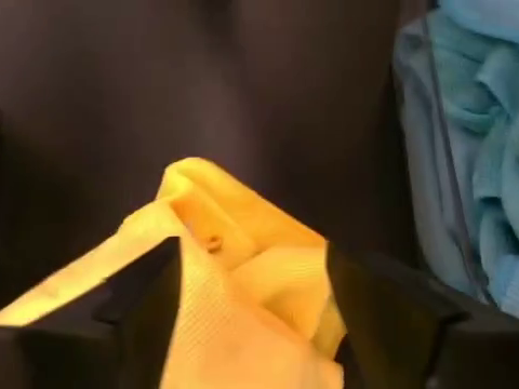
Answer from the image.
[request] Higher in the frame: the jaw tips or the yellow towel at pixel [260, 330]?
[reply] In the frame, the jaw tips appear higher than the yellow towel at pixel [260, 330].
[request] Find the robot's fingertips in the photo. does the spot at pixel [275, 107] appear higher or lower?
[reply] The spot at pixel [275, 107] is higher in the photo.
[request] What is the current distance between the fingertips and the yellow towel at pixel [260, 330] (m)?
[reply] I'd put it at 0.058 m.
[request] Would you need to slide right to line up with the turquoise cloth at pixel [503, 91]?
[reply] yes
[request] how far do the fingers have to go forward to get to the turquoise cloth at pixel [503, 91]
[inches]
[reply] The turquoise cloth at pixel [503, 91] is 2.6 in ahead.
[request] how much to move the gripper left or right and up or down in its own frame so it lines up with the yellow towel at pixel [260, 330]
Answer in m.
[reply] The in-plane displacement from the gripper axis to the yellow towel at pixel [260, 330] amounts to 0.006 m to the right and 0.051 m down.
